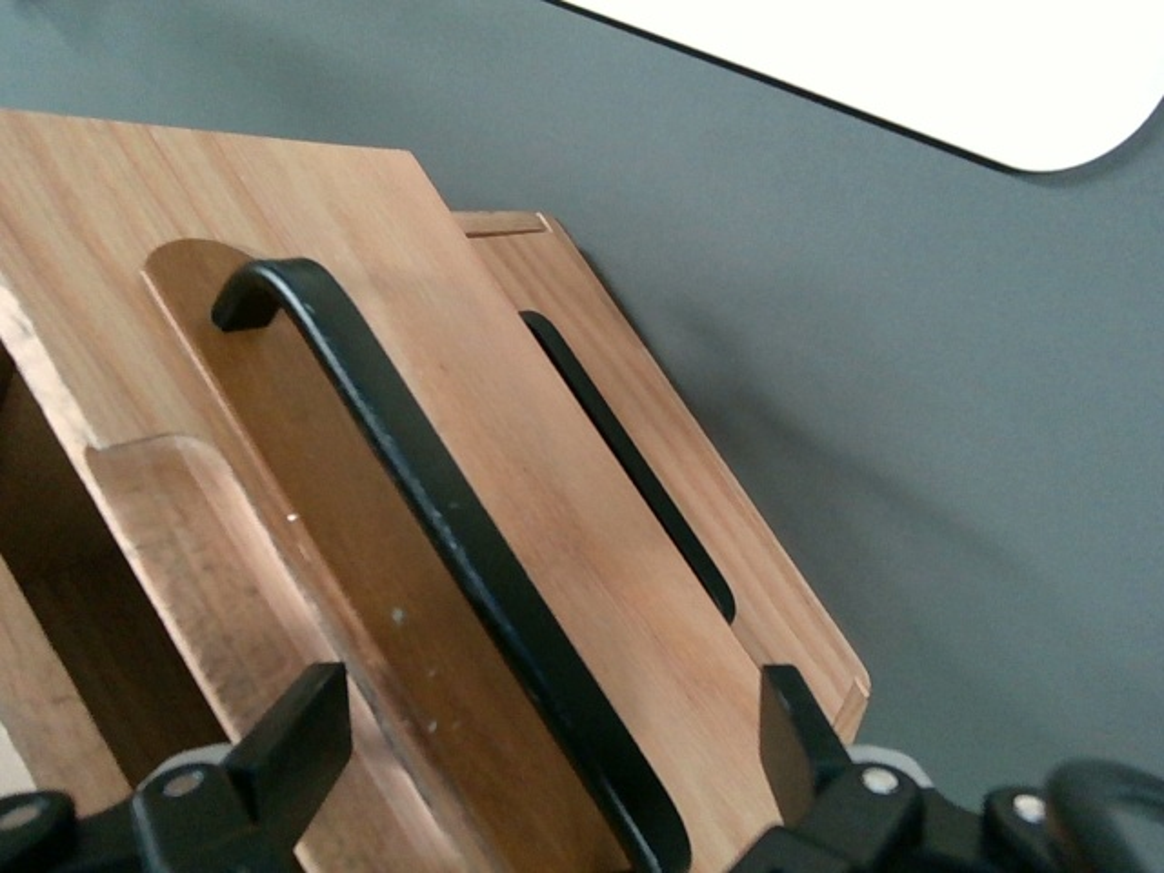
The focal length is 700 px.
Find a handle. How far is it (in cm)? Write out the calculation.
Position in the image: (584, 722)
Endpoints: (246, 263), (686, 835)
Size in the image = sqrt((686 - 246)**2 + (835 - 263)**2) = 722 px
Physical size ~ 16.2 cm
Distance from the camera = focal length * physical size / size in the image = 700 * 16.2 / 722 = 15.7 cm
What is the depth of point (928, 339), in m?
0.336
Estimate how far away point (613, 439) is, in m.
0.304
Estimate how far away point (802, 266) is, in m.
0.359
